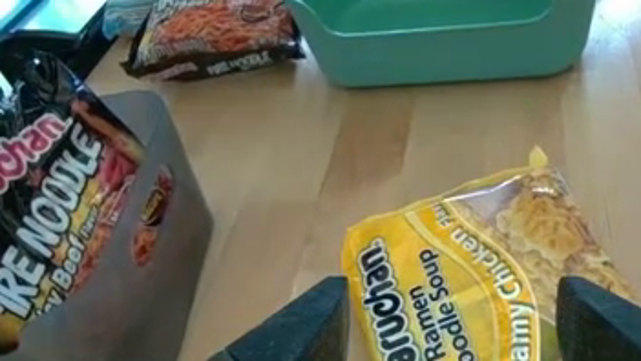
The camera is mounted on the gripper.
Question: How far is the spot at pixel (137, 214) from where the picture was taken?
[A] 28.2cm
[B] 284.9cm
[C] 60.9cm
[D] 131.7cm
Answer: A

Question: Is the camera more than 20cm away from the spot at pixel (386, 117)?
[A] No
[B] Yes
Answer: B

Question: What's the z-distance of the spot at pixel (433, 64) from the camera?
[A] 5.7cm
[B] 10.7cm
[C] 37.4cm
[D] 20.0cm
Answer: C

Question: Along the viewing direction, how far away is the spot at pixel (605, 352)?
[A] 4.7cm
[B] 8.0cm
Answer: B

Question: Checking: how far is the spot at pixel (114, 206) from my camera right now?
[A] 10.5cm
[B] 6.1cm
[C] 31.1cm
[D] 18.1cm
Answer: C

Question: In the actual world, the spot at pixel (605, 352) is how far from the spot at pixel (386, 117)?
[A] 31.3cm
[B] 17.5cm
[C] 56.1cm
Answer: A

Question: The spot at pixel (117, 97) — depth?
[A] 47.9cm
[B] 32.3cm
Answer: B

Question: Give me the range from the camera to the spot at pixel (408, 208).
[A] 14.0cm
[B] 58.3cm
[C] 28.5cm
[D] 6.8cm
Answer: C

